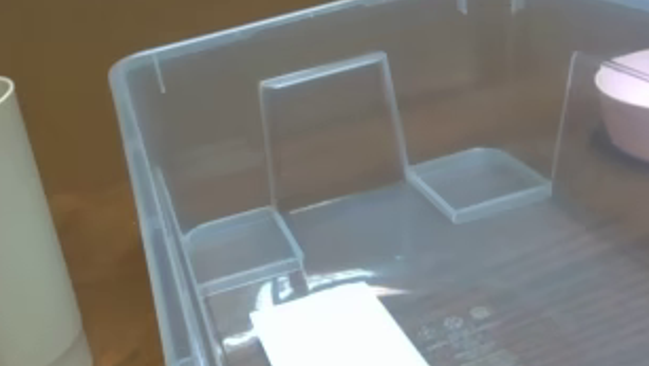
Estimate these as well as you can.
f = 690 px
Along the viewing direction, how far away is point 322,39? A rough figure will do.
17 in
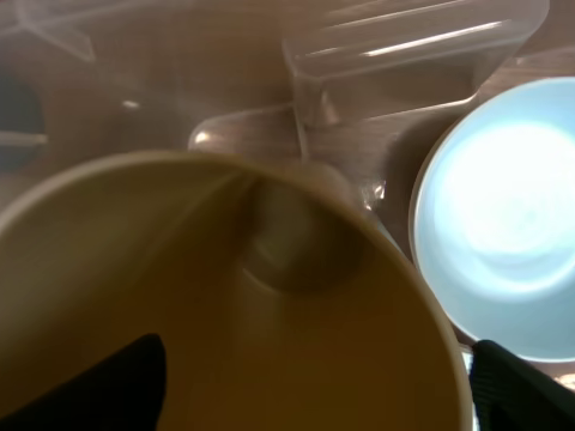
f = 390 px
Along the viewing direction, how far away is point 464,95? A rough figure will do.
9 in
